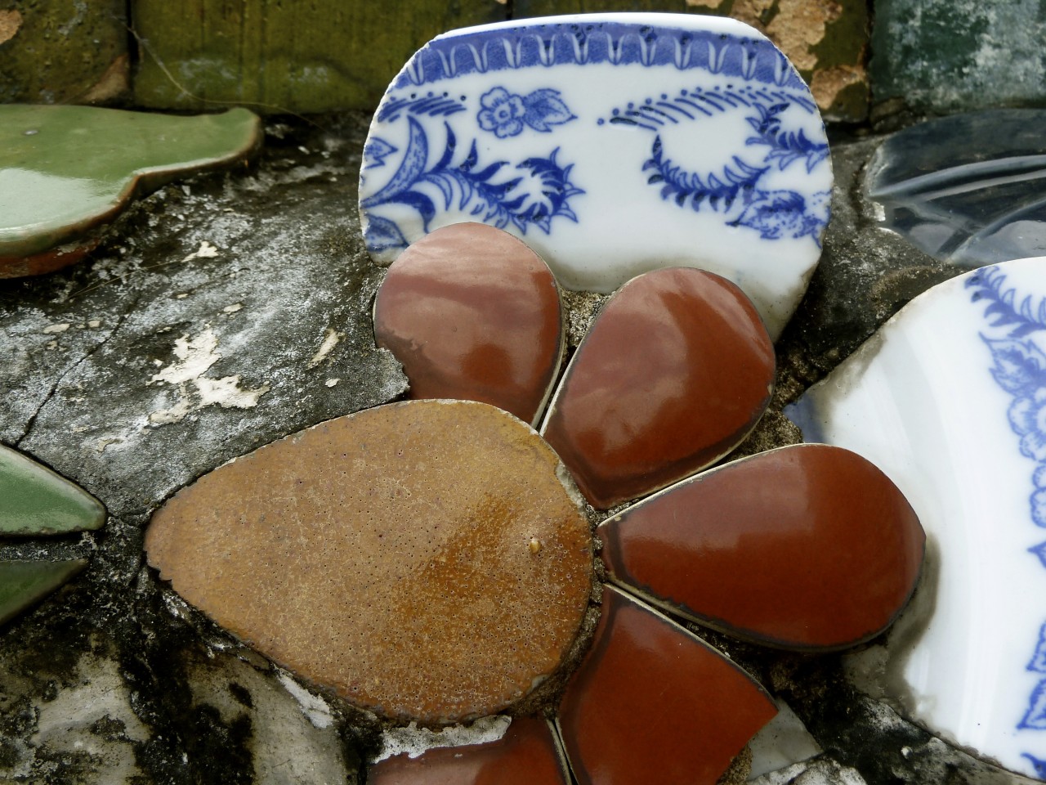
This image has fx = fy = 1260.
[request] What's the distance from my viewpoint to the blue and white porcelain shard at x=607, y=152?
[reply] In this image, the depth of the blue and white porcelain shard at x=607, y=152 is roughly 22.5 centimeters.
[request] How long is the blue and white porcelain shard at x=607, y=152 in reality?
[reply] Lengthwise, the blue and white porcelain shard at x=607, y=152 comes in at around 8.2 centimeters.
